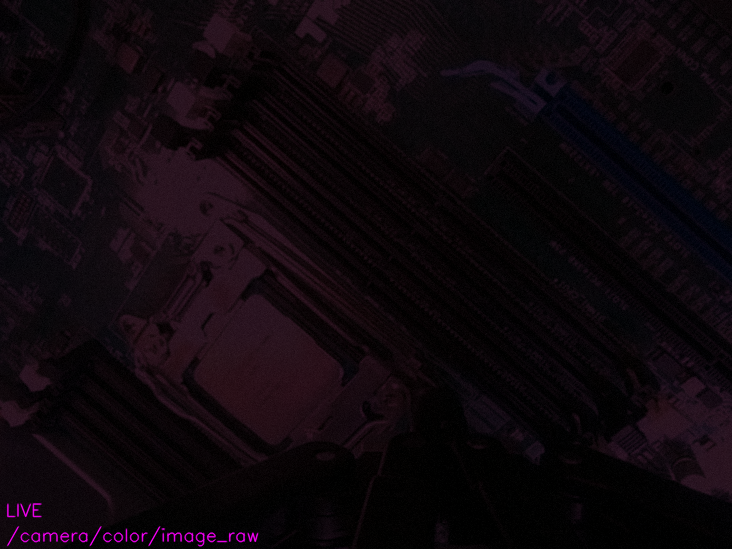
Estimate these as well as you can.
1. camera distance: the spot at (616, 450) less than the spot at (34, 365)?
Yes.
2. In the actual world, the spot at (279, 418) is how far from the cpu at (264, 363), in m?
0.020 meters.
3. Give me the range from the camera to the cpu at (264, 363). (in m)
0.170 meters.
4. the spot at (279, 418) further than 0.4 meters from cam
No.
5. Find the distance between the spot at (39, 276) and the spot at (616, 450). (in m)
0.199 meters.
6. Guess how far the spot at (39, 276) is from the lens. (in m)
0.196 meters.
